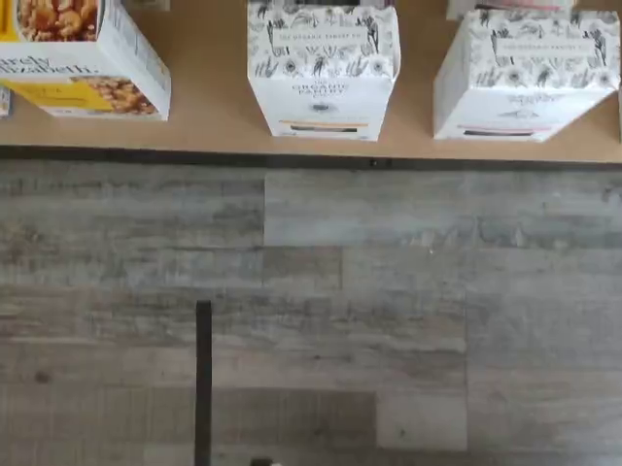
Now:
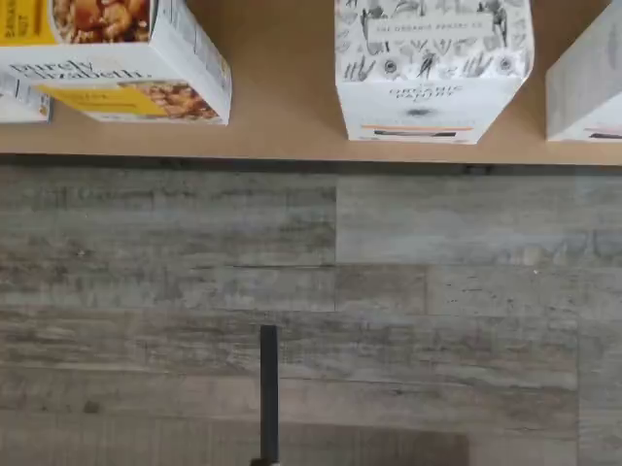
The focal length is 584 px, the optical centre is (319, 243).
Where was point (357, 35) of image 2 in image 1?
[264, 41]
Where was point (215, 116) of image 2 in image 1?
[155, 111]
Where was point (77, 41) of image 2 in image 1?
[37, 39]
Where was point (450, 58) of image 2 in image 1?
[336, 61]
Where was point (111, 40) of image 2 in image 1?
[65, 39]
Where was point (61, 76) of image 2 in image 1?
[22, 70]
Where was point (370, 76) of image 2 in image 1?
[275, 73]
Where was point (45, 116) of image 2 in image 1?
[5, 111]
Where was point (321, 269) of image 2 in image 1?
[250, 251]
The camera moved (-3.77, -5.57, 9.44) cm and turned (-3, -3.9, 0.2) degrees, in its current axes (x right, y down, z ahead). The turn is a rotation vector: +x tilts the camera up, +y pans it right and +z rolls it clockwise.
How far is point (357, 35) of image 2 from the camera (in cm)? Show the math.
In image 1: (264, 41)
Lens distortion: small
Without the rotation = (264, 41) rotated by (3, 3.9, -0.2) degrees = (302, 7)
Shift in x = 302 − 357 = -55 px
Pixels from centre = 302 − 319 = -17 px
Depth = (focal length × move right − pixels from centre × move ahead) / shift = (584 × (-3.77) − (-17) × 9.44) / (-55) = (-2201.68 − (-160.48)) / (-55) = -2041.2 / (-55) = 37.1 cm
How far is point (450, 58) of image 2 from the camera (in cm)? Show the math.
In image 1: (336, 61)
Lens distortion: small
Without the rotation = (336, 61) rotated by (3, 3.9, -0.2) degrees = (376, 26)
Shift in x = 376 − 450 = -74 px
Pixels from centre = 376 − 319 = 57 px
Depth = (focal length × move right − pixels from centre × move ahead) / shift = (584 × (-3.77) − 57 × 9.44) / (-74) = (-2201.68 − 538.08) / (-74) = -2739.76 / (-74) = 37.0 cm
